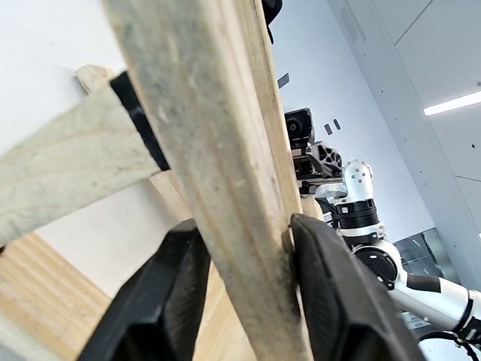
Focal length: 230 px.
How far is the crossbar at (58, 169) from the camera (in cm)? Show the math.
Physical size ≈ 2.6 cm
Endpoints: (36, 131), (80, 208)
Apparent size = sqrt((80 - 36)^2 + (208 - 131)^2) = 89 px
Depth = focal length * physical size / apparent size = 230 * 2.6 / 89 = 6.7 cm
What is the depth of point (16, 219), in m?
0.078
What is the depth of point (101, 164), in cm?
6.8
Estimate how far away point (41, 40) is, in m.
0.197
